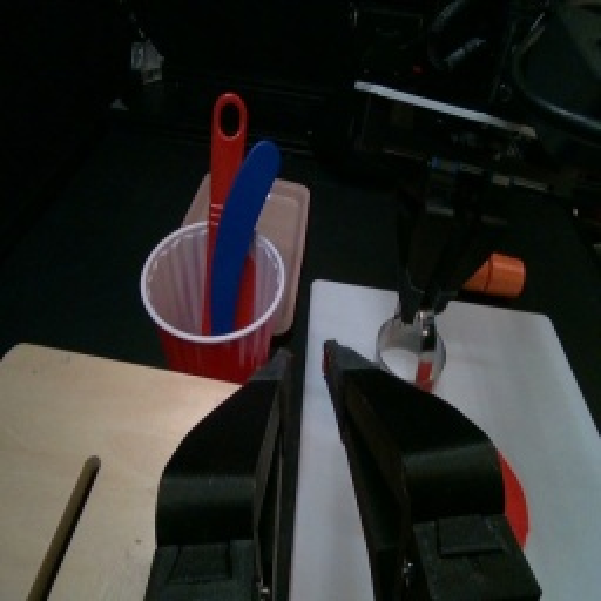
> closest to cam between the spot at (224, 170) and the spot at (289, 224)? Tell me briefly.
It's the spot at (224, 170).
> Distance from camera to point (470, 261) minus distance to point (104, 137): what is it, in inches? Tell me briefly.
Just about -11.3 inches.
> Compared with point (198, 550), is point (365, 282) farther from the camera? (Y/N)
Y
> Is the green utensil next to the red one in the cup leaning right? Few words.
It's blue, not green, and leans right.
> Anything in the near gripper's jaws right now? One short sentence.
No, the near gripper's jaws are open and empty.
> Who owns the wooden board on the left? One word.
Unknown
